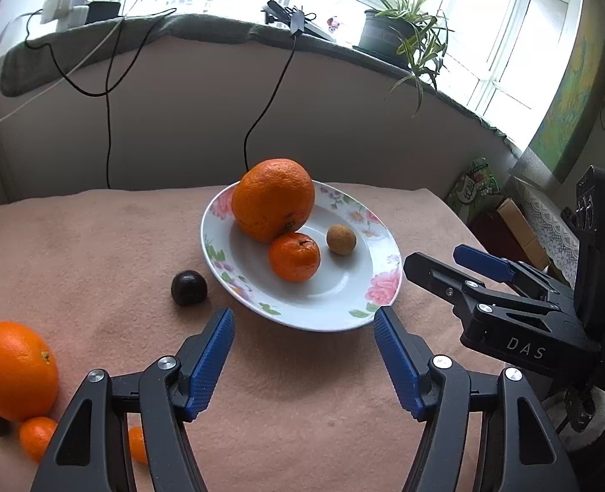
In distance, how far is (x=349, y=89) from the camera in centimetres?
39.9

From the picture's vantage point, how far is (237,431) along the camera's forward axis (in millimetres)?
126

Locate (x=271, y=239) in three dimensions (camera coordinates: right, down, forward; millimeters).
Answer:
(-26, -5, 218)

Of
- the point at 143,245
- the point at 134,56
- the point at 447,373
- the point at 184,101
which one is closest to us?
the point at 447,373

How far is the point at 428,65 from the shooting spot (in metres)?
0.308

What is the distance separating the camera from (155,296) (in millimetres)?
173

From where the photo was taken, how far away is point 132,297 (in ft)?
0.538

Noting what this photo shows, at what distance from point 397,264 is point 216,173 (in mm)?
330

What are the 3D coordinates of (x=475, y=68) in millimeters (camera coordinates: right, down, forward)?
(1256, -1283, 1249)

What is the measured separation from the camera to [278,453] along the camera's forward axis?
121mm

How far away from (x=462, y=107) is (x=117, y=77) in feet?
2.427

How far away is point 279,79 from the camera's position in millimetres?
308

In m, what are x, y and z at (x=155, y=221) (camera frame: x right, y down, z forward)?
(-0.141, -0.023, 0.223)

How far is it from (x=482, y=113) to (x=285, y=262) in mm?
2185

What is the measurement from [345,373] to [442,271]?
10.0cm

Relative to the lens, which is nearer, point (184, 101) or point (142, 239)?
point (142, 239)

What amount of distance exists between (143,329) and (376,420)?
17.5 centimetres

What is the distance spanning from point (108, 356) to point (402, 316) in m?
0.245

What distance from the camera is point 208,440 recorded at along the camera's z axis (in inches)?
4.58

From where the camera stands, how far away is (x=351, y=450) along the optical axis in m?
0.129

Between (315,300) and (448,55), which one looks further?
(448,55)

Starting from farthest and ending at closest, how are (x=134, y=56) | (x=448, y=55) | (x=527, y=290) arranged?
(x=448, y=55) → (x=134, y=56) → (x=527, y=290)
